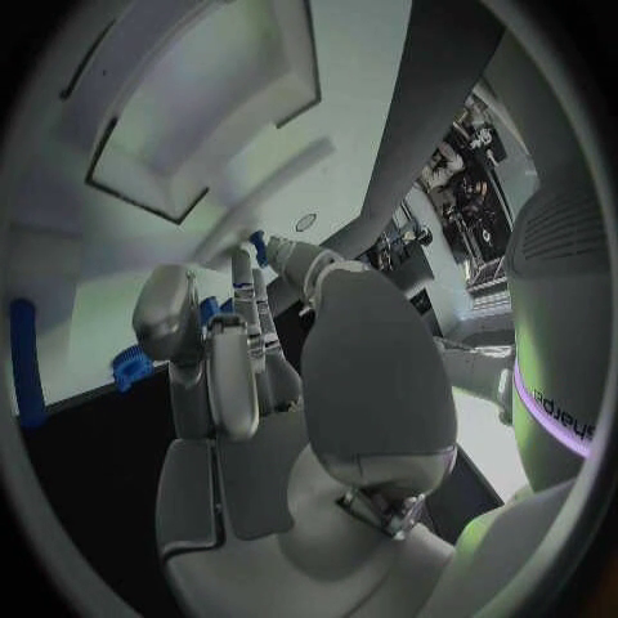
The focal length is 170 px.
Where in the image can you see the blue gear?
(133, 367)

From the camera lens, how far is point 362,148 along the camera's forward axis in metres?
0.105

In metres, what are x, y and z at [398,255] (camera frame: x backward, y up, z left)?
(-1.431, 0.391, -0.868)

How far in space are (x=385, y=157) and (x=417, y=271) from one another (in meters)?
1.517

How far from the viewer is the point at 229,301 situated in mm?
195

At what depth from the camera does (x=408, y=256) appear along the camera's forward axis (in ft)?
4.562

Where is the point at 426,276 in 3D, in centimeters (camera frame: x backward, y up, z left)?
(-129.0, 22.8, -107.7)

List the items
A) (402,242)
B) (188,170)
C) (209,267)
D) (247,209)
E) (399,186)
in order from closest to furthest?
(188,170) < (247,209) < (209,267) < (399,186) < (402,242)

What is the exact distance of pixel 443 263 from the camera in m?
2.222

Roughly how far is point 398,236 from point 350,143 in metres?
1.573

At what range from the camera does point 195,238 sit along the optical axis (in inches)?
3.53

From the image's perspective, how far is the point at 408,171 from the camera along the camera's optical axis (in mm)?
194

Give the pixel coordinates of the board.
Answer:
[77, 285]

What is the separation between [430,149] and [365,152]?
0.494 ft

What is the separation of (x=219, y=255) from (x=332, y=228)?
0.152m

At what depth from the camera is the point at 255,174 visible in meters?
0.078

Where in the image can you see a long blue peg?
(26,365)

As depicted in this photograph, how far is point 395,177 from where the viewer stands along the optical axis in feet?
0.619

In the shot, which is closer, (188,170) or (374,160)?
(188,170)

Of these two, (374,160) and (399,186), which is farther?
(399,186)
